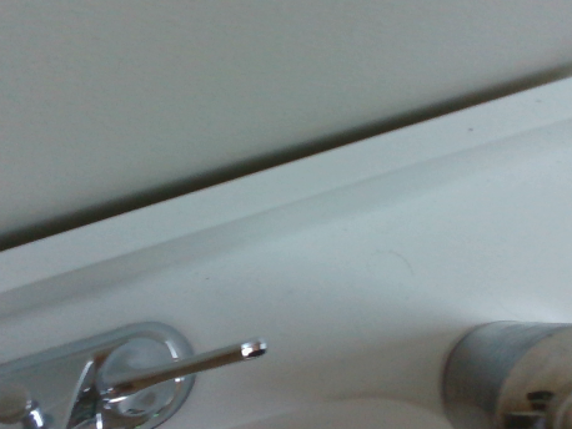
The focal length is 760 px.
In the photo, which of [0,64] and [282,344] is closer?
[0,64]

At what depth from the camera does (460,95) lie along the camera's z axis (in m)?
0.367

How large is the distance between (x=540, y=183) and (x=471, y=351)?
10.9cm

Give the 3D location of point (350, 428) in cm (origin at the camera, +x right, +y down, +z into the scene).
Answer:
(3.4, 11.2, 40.2)

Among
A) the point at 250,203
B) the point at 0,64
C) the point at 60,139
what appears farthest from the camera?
the point at 250,203

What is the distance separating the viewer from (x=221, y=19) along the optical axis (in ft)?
0.783

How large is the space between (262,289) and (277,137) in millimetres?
98

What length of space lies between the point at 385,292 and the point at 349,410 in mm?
65

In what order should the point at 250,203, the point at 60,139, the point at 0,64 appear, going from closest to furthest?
the point at 0,64 < the point at 60,139 < the point at 250,203

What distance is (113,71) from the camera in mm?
251

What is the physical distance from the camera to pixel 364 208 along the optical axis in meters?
0.413

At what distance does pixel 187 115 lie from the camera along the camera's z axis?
300 millimetres

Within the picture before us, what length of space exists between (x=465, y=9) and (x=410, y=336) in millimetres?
191

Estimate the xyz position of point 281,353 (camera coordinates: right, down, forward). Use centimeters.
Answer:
(-0.2, 7.4, 40.8)

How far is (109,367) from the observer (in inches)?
14.20

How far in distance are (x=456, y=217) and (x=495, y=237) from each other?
23 mm

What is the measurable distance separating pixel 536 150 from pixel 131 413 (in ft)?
0.832

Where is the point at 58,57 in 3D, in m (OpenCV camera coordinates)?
(-0.071, -0.049, 0.234)

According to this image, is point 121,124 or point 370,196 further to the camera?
point 370,196

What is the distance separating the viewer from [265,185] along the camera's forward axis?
358mm

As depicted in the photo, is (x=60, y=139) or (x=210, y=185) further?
(x=210, y=185)

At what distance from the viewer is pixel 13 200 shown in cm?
33.5

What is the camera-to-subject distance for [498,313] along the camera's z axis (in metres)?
0.407
